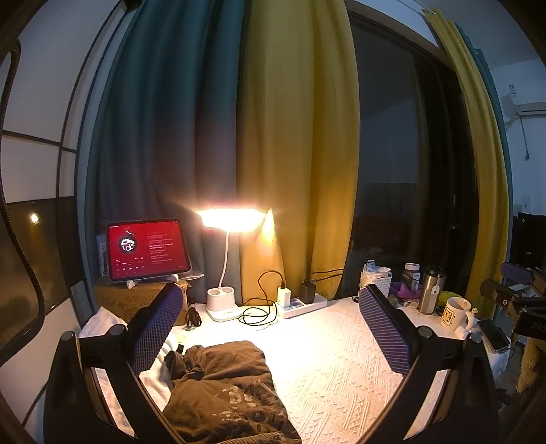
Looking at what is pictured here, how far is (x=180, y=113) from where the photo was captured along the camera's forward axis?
1.623ft

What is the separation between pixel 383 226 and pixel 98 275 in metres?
1.145

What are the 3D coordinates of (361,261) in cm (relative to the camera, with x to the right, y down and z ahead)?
(32.8, 13.4, 71.2)

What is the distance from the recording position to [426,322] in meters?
0.498

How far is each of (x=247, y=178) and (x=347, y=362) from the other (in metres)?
0.562

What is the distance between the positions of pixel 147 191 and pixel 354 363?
0.757 metres

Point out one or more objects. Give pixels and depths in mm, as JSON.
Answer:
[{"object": "lit desk lamp", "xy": [221, 304], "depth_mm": 625}, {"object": "white textured cloth", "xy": [334, 369], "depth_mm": 391}, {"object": "crumpled brown garment", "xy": [225, 389], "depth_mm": 304}, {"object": "cardboard box", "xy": [136, 300], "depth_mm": 449}, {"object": "red-screen tablet", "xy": [146, 249], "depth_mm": 519}]

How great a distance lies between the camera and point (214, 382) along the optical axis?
12.62 inches

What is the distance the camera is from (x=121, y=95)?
17.53 inches

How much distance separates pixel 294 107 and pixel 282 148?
137 millimetres

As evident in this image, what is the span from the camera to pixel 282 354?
457 mm

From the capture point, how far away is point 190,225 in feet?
1.962

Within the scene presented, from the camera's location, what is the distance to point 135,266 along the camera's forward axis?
47.7cm

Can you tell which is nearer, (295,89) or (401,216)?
(295,89)

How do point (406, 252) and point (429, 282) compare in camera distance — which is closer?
point (429, 282)

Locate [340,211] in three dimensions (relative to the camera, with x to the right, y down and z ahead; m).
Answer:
(0.217, -0.043, 0.636)

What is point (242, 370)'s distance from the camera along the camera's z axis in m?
0.356

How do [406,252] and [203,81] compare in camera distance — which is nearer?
[203,81]
